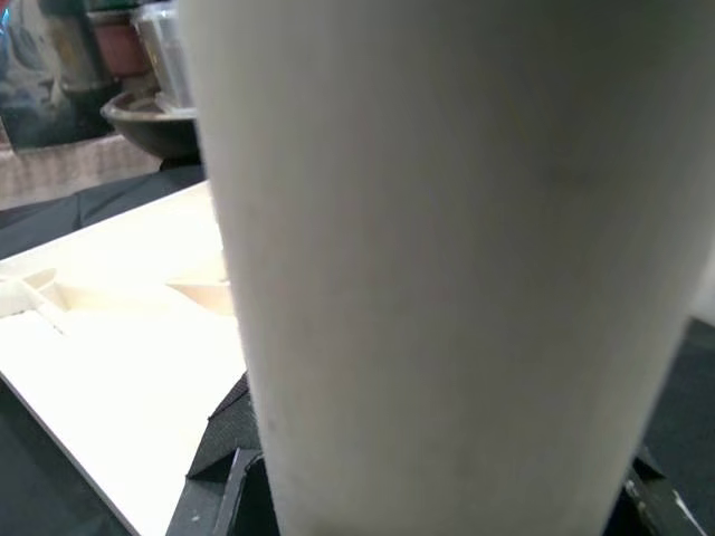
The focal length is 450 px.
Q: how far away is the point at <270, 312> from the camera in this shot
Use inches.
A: roughly 2.1 in
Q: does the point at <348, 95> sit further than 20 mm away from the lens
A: yes
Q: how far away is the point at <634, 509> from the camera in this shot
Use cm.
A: roughly 6.2 cm
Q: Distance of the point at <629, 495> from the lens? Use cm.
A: roughly 6.3 cm
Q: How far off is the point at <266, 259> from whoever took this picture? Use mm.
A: roughly 50 mm
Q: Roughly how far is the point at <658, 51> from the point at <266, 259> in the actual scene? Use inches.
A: roughly 1.6 in
